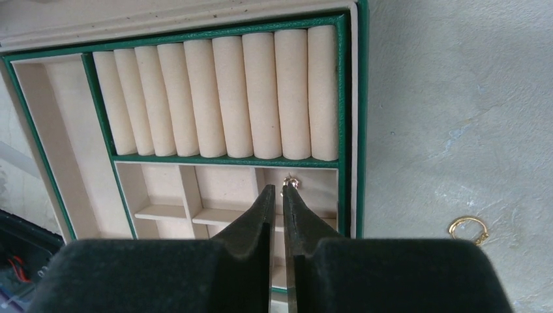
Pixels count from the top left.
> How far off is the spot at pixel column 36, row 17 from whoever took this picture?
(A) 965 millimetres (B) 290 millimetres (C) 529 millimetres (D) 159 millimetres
D
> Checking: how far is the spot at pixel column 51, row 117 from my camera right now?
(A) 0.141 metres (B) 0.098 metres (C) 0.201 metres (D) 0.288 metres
C
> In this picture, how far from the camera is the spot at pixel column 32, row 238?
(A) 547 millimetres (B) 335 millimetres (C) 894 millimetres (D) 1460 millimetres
B
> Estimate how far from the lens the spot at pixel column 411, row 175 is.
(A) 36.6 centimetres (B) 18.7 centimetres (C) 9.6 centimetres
B
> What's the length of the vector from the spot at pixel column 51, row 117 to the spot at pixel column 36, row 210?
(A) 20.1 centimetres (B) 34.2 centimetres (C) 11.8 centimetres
A
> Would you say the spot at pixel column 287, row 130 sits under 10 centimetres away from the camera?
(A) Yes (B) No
B
